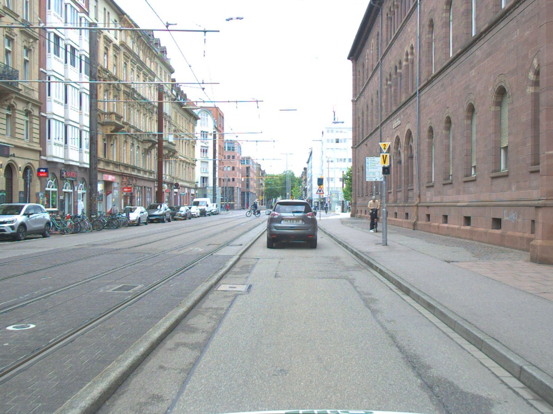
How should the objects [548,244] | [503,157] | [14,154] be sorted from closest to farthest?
[548,244]
[503,157]
[14,154]

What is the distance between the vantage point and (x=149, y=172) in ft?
213

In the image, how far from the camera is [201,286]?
387 inches

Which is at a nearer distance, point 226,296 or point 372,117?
point 226,296

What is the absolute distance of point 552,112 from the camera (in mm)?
12765

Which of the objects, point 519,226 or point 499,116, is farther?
point 499,116

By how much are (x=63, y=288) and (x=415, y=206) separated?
922 inches

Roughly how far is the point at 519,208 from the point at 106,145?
41.4 m

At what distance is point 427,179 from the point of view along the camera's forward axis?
28.5 metres

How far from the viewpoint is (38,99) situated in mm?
37069

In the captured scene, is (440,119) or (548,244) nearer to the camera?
(548,244)

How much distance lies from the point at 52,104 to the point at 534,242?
33412 mm

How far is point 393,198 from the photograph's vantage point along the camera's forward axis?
38.0m

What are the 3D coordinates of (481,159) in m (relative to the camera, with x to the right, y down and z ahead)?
(7.55, -1.67, 20.28)

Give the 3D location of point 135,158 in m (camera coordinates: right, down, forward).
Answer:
(-14.69, -4.86, 58.81)

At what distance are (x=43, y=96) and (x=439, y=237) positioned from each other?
27.6 m

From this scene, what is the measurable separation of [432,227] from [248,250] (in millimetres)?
11687

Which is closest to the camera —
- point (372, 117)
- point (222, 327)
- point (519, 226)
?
point (222, 327)

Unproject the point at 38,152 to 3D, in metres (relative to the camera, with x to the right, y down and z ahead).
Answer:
(-15.32, -3.38, 36.60)

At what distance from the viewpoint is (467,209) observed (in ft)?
71.0

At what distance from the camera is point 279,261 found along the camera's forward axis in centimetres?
1533

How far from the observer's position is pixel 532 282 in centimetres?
992

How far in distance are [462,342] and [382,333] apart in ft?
3.01
